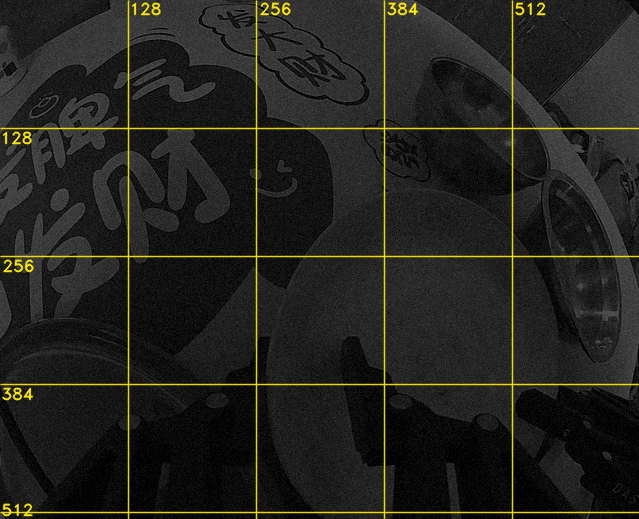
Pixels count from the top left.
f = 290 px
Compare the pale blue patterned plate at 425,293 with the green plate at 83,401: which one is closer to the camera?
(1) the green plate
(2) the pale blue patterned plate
(1) the green plate
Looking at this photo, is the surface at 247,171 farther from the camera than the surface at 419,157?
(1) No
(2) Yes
(1) No
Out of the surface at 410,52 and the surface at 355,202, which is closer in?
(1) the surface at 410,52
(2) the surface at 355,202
(2) the surface at 355,202
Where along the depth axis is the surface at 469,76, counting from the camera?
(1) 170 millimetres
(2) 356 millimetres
(1) 170 millimetres
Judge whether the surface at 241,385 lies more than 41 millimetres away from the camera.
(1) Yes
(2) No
(1) Yes
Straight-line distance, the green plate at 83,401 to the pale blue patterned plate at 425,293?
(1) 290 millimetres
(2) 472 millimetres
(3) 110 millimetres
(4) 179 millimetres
(4) 179 millimetres
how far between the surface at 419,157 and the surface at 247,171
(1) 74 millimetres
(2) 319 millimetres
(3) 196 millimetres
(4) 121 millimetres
(4) 121 millimetres
